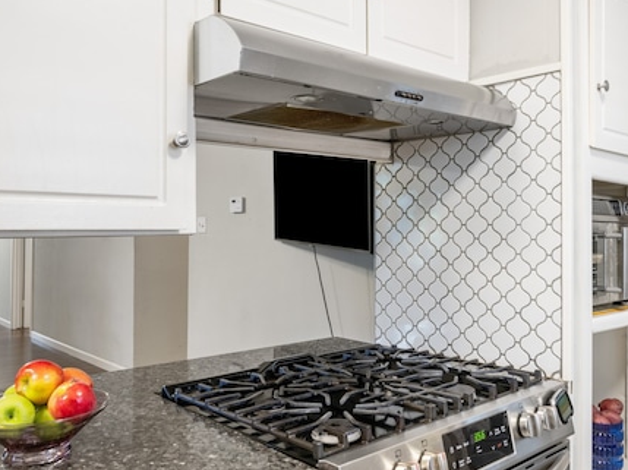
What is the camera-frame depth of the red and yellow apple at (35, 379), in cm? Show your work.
Edges: (51, 361), (24, 396)
Real span parallel to the image plane ≈ 7.8 cm
Apparent span = √((51 − 24)² + (396 − 361)²) = 44 px
Focal length ≈ 600 px
Distance from the camera = focal length × real span ÷ apparent span = 600 × 7.8 ÷ 44 = 106.4 cm
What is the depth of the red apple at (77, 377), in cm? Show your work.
Edges: (62, 373), (92, 378)
Real span parallel to the image plane ≈ 5.6 cm
Apparent span = √((92 − 62)² + (378 − 373)²) = 30 px
Distance from the camera = focal length × real span ÷ apparent span = 600 × 5.6 ÷ 30 = 112.0 cm
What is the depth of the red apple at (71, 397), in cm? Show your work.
Edges: (47, 401), (97, 401)
Real span parallel to the image plane ≈ 8.5 cm
Apparent span = 97 − 47 = 50 px
Distance from the camera = focal length × real span ÷ apparent span = 600 × 8.5 ÷ 50 = 102.0 cm
